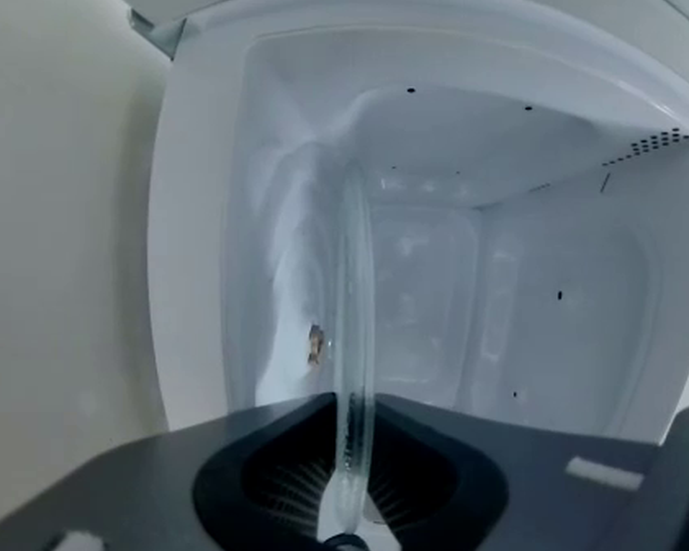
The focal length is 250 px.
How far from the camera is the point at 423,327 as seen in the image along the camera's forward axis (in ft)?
1.03

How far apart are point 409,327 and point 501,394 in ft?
0.45

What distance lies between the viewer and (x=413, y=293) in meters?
0.31

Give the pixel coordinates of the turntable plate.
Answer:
(355,304)

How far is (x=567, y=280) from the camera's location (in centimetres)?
15.0

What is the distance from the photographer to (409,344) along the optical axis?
1.049 ft

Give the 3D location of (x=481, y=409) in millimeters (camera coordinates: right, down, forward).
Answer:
(166, 163, 254)

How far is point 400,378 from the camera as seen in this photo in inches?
12.86

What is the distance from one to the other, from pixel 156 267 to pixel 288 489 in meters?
0.09

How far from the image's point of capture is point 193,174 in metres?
0.06

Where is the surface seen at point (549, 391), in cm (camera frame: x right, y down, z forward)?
(16.8, 9.6, 15.7)

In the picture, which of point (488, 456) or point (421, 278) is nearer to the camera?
point (488, 456)

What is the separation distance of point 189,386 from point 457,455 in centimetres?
8.2

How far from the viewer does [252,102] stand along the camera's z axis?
0.07 m

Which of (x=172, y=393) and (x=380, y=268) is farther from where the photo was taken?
(x=380, y=268)

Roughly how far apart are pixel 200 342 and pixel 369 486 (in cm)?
9.5

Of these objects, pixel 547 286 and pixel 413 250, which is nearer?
pixel 547 286

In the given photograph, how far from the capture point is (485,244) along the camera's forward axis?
0.27 meters
